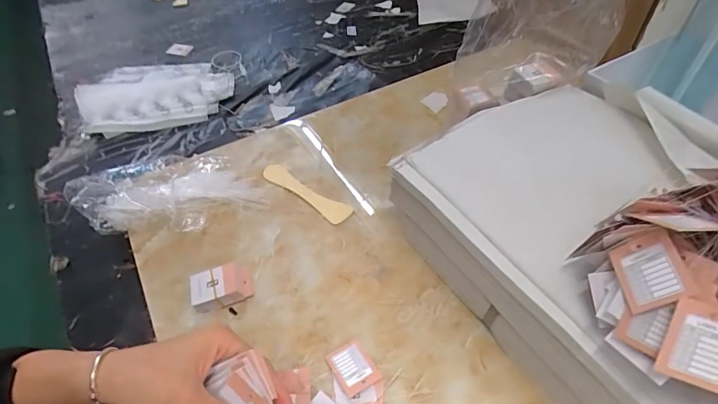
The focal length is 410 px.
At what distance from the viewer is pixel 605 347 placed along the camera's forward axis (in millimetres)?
307

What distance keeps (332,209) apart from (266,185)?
0.359 ft

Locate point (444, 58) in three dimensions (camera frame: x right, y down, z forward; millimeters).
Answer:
(168, -282, 801)

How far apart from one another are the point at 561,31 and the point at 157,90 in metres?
0.68

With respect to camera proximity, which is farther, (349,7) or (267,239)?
(349,7)

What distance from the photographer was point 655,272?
0.890 feet

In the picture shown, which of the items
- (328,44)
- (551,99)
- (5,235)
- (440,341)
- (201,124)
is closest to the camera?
(440,341)

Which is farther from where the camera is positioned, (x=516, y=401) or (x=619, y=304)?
(x=516, y=401)

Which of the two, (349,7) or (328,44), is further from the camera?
(349,7)

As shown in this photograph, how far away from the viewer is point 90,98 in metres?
0.72

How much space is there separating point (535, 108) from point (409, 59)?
1.215ft

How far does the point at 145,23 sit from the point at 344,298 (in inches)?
38.53

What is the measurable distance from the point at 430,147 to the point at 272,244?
0.763 feet

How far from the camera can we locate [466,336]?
43.2 cm

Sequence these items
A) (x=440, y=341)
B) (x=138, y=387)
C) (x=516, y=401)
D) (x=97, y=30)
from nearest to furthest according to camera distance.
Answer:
(x=138, y=387)
(x=516, y=401)
(x=440, y=341)
(x=97, y=30)

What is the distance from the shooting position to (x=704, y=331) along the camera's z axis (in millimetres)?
249

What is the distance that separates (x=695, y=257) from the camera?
0.27m

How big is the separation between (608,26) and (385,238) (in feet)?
1.17

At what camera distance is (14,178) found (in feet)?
5.64

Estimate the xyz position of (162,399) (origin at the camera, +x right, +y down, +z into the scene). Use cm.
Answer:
(-12.9, 13.0, 26.8)

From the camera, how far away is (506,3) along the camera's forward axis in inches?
17.92

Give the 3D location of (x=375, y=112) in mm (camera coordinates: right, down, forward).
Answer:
(29, -151, 689)

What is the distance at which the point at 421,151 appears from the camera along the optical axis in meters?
0.48
